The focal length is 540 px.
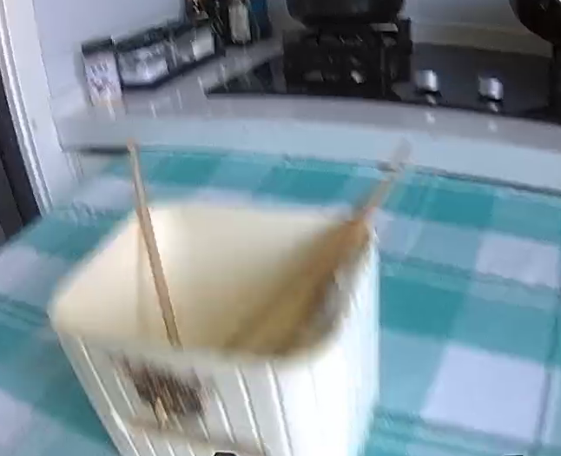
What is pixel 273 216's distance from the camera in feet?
1.079

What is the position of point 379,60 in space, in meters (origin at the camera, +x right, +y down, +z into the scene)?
(0.150, -0.276, 0.828)

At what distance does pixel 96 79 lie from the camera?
2.781 ft

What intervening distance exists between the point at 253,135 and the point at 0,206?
1.819 ft

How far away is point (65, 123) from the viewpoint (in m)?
0.847

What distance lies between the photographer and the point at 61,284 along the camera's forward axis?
525 millimetres

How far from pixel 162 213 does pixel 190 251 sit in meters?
0.032

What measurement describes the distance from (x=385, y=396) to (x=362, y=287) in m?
0.126

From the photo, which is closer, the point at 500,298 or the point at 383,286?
the point at 500,298

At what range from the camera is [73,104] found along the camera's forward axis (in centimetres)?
87.9

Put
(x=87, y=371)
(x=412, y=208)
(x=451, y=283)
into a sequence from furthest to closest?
(x=412, y=208) > (x=451, y=283) > (x=87, y=371)

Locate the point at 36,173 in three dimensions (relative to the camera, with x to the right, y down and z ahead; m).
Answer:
(-0.418, -0.106, 0.844)

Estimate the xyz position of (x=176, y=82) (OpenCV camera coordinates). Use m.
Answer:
(-0.191, -0.264, 0.933)

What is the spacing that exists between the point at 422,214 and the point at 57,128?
25.03 inches

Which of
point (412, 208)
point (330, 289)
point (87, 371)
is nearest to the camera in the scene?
point (87, 371)

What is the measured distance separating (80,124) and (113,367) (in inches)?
26.66

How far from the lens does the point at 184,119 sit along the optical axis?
2.425 ft

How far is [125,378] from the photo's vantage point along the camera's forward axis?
253 millimetres

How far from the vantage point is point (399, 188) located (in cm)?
59.7

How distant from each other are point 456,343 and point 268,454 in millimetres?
197

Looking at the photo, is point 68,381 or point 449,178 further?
point 449,178

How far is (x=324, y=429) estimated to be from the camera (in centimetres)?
23.9

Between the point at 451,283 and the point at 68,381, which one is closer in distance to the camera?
the point at 68,381
